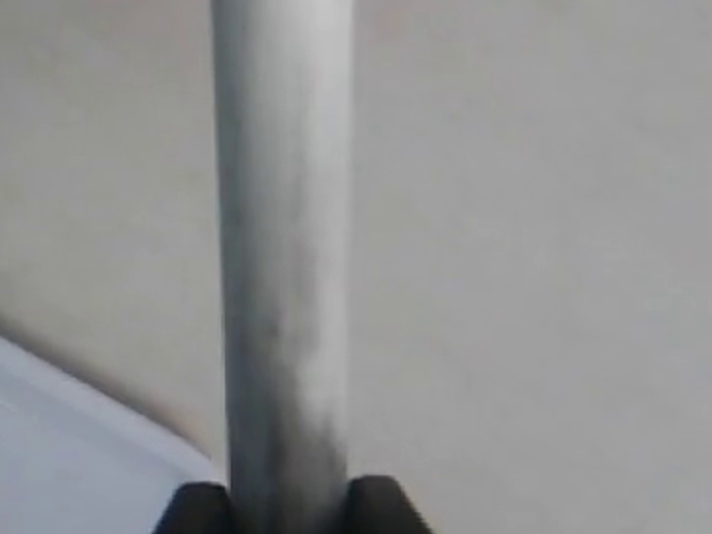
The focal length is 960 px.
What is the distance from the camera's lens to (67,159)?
271mm

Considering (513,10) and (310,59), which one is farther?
(513,10)

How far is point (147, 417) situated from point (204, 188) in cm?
6.8

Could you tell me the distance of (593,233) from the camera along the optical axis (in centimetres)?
27.6

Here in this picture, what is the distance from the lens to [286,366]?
97 millimetres

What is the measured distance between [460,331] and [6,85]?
14.7 centimetres

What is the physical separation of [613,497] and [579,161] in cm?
9.4

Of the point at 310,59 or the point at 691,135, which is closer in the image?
the point at 310,59

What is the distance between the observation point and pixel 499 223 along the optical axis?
0.901 ft

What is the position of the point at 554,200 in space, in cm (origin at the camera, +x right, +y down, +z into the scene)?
(5.5, -1.8, 27.5)

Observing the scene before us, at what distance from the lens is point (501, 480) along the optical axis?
0.904 feet

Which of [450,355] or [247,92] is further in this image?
[450,355]

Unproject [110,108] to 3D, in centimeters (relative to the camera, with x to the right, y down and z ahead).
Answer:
(-7.0, -4.5, 27.1)

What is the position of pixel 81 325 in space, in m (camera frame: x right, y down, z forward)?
(-0.079, 0.017, 0.272)

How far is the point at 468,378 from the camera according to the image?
27.5 cm

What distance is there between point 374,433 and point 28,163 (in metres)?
0.125

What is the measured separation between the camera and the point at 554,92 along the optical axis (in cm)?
27.5

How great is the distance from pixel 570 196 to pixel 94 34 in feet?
0.463

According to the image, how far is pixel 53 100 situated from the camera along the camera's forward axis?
271 millimetres

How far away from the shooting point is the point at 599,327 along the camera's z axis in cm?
27.6

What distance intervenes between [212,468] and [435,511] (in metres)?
0.064
